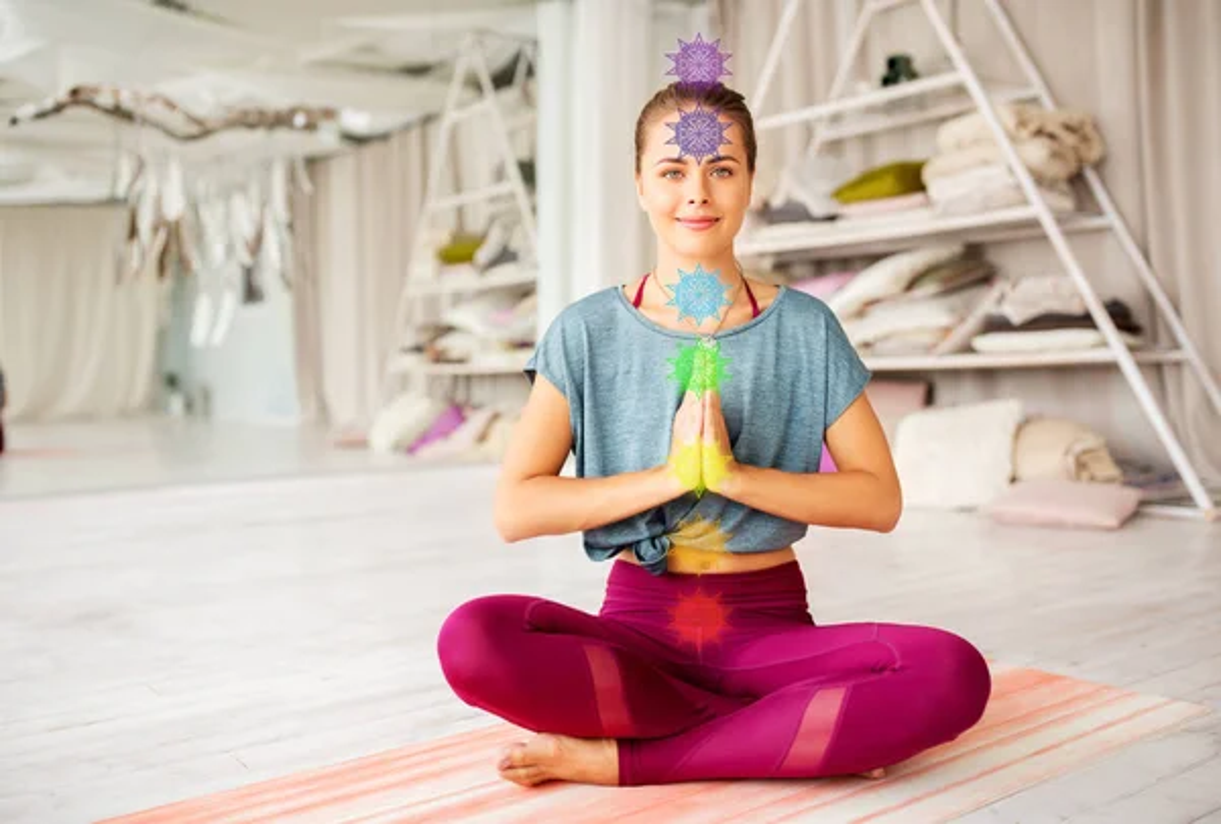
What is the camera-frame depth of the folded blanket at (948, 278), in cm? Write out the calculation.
Edge pixels: (900, 298), (996, 271)
Physical size across the line of sight ≈ 29.6 cm
Size in pixels = √((996 − 900)² + (298 − 271)²) = 100 px
Focal length ≈ 1160 px
Distance from the camera = focal length × physical size / size in pixels = 1160 × 29.6 / 100 = 343.4 cm
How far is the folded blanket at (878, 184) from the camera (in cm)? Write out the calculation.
Edge pixels: (832, 193), (922, 177)
Physical size across the line of sight ≈ 26.7 cm
Size in pixels = √((922 − 832)² + (193 − 177)²) = 91 px
Distance from the camera = focal length × physical size / size in pixels = 1160 × 26.7 / 91 = 340.4 cm
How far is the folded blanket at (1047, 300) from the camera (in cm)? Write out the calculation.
Edge pixels: (993, 313), (1084, 299)
Physical size across the line of sight ≈ 24.2 cm
Size in pixels = √((1084 − 993)² + (313 − 299)²) = 92 px
Distance from the camera = focal length × physical size / size in pixels = 1160 × 24.2 / 92 = 305.1 cm
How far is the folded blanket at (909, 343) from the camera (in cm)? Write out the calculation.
Edge pixels: (858, 346), (945, 335)
Physical size across the line of sight ≈ 25.7 cm
Size in pixels = √((945 − 858)² + (346 − 335)²) = 88 px
Distance from the camera = focal length × physical size / size in pixels = 1160 × 25.7 / 88 = 338.8 cm
